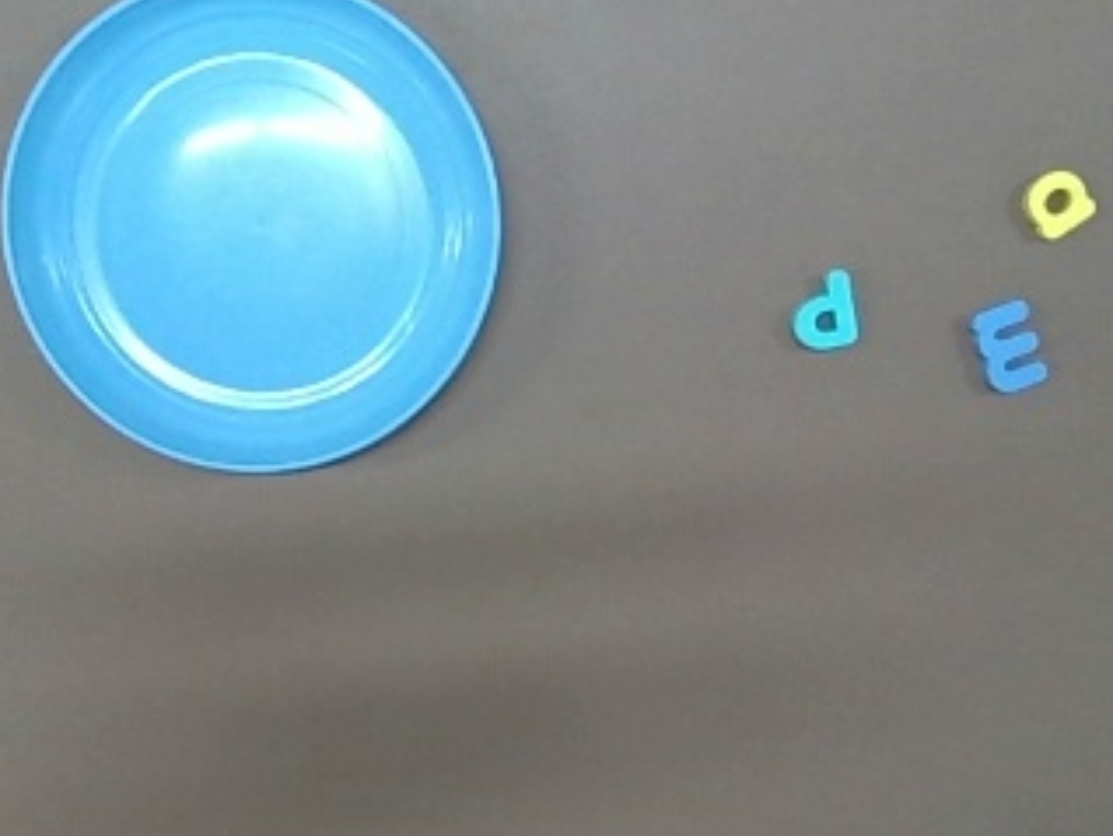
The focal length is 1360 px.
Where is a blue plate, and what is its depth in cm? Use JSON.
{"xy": [253, 187], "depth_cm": 55.4}
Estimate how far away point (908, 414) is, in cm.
57.5
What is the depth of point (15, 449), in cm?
57.3
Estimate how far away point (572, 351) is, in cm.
56.9
